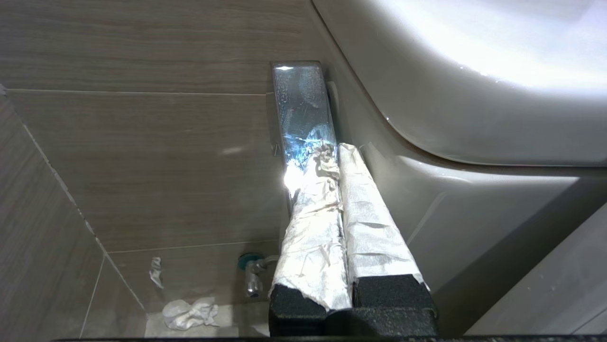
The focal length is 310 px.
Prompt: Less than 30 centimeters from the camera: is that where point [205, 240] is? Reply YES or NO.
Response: NO

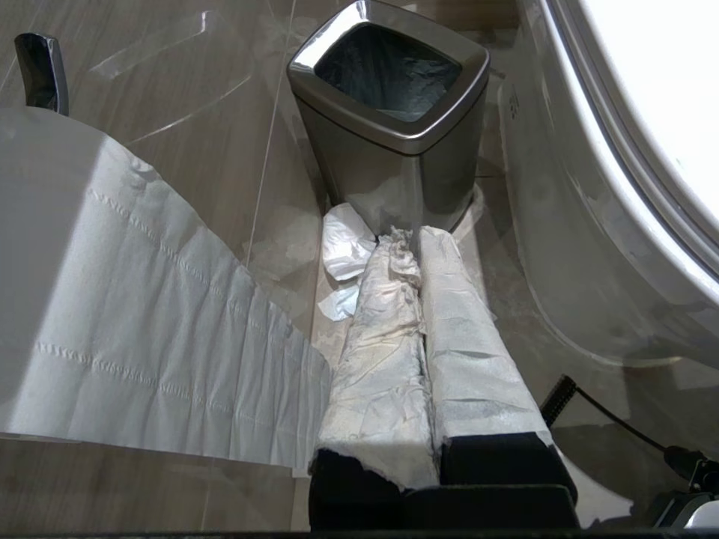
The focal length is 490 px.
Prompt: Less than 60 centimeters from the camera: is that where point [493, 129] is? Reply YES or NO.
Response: NO

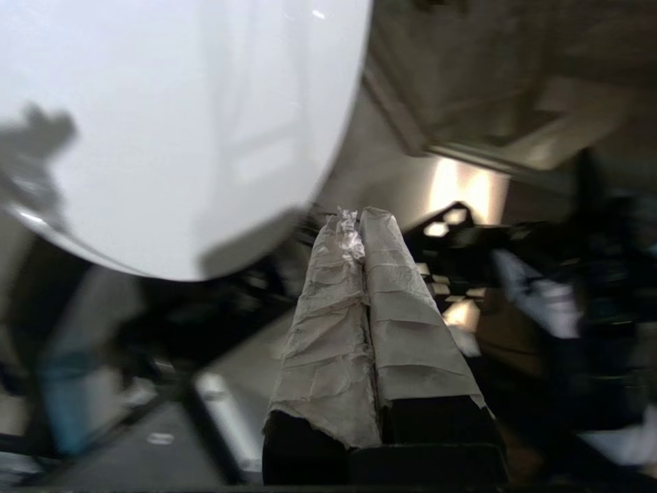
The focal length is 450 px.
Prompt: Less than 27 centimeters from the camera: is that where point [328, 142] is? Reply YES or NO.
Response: NO

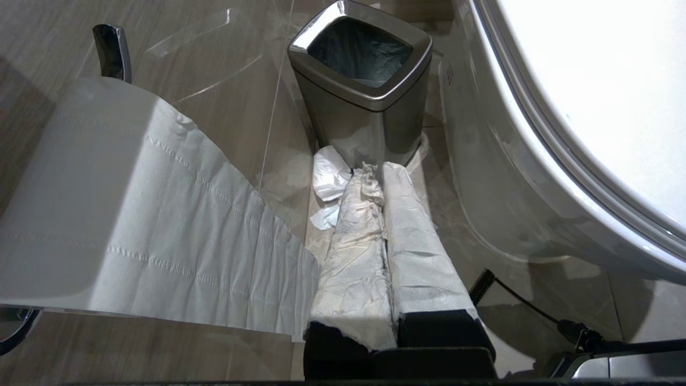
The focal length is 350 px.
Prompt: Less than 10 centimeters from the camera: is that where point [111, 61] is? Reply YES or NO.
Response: NO

